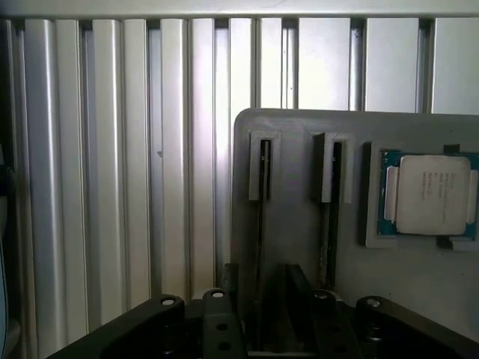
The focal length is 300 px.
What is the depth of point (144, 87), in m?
0.174
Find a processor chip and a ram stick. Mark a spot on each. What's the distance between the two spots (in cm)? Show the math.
Processor chip: at (426, 193), depth: about 15.4 cm
Ram stick: at (260, 223), depth: about 16.8 cm
Difference in the image plane: about 8.9 cm
Depth difference = 16.8 - 15.4 = 1.4 cm
Total distance = sqrt(difference in the image plane^2 + depth difference^2) = sqrt(8.9^2 + 1.4^2) = 9.0 cm
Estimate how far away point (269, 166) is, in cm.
14.9
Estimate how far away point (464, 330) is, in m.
0.172
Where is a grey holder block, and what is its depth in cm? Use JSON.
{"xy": [300, 194], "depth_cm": 16.9}
